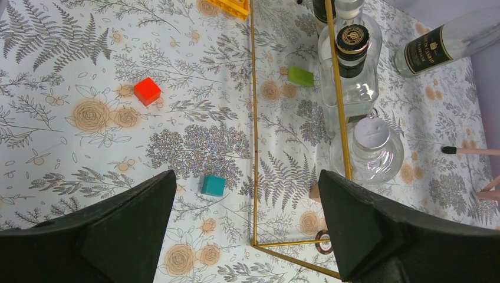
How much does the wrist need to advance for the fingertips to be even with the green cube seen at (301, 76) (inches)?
12.8 inches
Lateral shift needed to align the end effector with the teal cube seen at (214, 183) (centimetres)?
left 4.9 centimetres
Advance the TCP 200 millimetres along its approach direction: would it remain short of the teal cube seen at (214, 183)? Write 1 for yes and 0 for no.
0
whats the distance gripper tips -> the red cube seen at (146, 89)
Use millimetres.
252 millimetres
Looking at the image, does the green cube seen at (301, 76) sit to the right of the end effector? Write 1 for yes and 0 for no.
1
